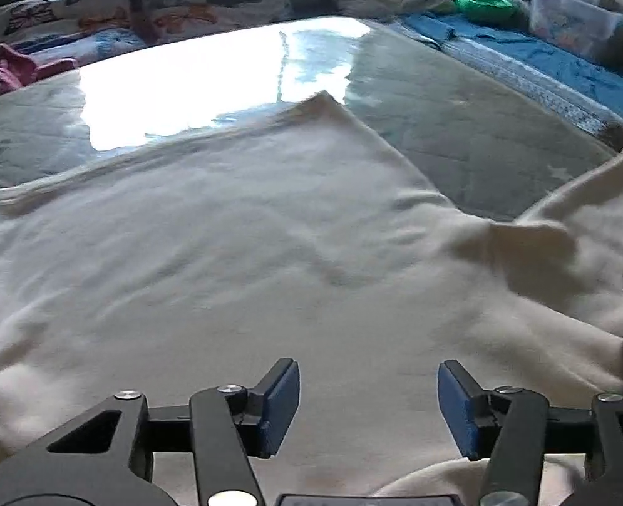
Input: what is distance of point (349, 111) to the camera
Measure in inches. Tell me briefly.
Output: It's about 13.9 inches away.
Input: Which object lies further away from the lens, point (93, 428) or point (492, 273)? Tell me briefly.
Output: point (492, 273)
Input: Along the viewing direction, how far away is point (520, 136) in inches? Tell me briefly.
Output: Point (520, 136) sits about 14.4 inches away.
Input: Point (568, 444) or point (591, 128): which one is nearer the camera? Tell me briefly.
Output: Closer: point (568, 444)
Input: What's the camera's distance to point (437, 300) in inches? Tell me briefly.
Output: I'd say 8.6 inches.
